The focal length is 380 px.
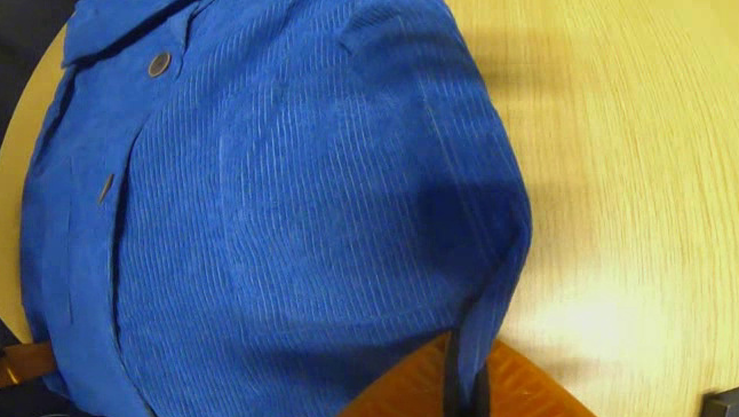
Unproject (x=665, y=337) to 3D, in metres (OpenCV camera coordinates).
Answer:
(0.118, 0.062, 0.105)

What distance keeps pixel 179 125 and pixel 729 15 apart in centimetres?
36.6

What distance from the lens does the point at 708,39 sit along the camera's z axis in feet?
0.417

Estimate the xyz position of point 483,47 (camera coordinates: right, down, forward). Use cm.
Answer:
(5.4, -9.4, 16.5)

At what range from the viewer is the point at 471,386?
0.340 feet

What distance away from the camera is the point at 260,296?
0.150m

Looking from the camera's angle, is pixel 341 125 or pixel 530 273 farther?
pixel 341 125

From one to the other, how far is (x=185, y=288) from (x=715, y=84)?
0.301m

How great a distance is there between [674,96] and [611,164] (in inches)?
2.51

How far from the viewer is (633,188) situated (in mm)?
125

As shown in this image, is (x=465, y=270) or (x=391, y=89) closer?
(x=465, y=270)

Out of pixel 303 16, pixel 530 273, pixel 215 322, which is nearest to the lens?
pixel 530 273

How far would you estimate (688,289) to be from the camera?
0.107 m

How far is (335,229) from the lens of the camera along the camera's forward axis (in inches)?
5.83

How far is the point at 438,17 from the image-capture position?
0.153 meters

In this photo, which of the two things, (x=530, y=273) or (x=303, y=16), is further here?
(x=303, y=16)

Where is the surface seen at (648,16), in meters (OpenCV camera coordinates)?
(0.157, -0.136, 0.143)

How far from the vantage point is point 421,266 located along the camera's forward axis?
137 mm

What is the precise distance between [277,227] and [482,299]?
0.091m

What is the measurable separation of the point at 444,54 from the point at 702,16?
0.192m

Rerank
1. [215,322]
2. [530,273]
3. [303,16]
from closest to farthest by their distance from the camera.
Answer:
[530,273] → [215,322] → [303,16]

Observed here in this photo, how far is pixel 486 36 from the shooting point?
166mm

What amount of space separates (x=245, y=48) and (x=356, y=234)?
134 millimetres
